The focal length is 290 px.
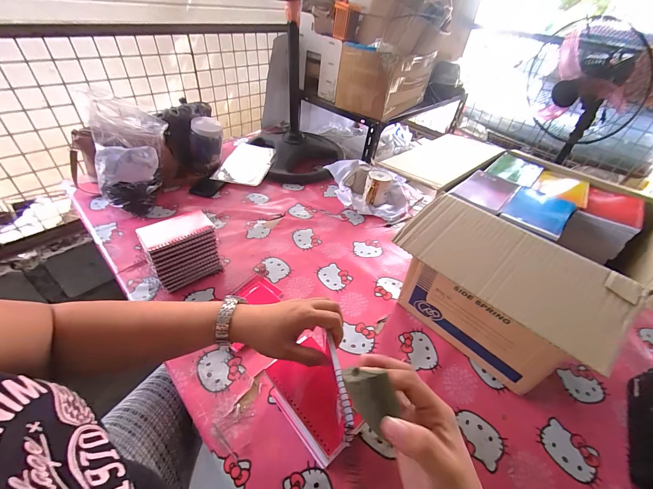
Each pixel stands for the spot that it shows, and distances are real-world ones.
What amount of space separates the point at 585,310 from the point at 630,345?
1.640ft

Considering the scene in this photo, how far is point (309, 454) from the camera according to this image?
0.44 metres

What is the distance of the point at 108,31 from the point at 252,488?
1121mm

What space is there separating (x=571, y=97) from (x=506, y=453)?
1261 millimetres

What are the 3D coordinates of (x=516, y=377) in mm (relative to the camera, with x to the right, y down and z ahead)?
(337, 236, 510)

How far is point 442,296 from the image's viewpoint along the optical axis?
0.56 m

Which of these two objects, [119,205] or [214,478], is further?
[214,478]

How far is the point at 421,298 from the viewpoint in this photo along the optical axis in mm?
606

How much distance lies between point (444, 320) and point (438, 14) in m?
1.09

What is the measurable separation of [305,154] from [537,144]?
1177 millimetres

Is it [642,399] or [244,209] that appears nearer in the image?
[642,399]

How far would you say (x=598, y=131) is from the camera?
115.5cm

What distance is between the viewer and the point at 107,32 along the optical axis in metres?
0.79

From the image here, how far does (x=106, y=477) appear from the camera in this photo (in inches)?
8.91

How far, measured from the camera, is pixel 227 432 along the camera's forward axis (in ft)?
1.46

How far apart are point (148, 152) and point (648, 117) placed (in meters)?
1.79

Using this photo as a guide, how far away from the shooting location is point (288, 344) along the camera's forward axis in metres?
0.33

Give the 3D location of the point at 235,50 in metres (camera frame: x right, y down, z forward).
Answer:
(-0.338, -0.723, 1.070)

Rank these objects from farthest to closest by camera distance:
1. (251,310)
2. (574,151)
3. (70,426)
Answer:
(574,151) → (251,310) → (70,426)

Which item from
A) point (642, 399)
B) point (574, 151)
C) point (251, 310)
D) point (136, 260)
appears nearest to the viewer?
point (251, 310)

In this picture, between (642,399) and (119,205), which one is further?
(119,205)

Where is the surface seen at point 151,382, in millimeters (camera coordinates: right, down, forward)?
(-330, 260, 543)

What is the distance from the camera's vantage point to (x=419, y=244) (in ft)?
1.35
